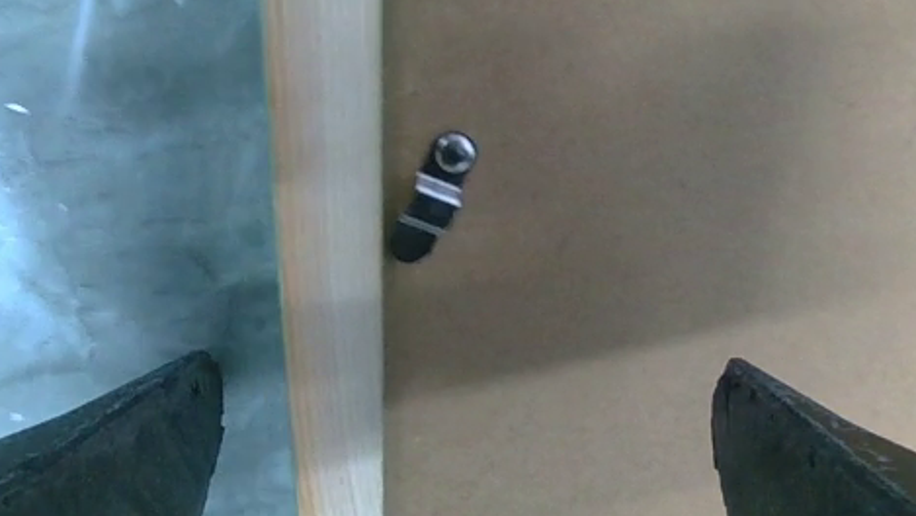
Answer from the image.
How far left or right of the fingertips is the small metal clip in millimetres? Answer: left: 2 mm
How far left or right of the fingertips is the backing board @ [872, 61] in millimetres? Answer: right: 75 mm
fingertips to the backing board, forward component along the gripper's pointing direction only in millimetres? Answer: 50 mm
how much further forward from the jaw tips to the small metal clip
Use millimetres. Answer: 24 mm
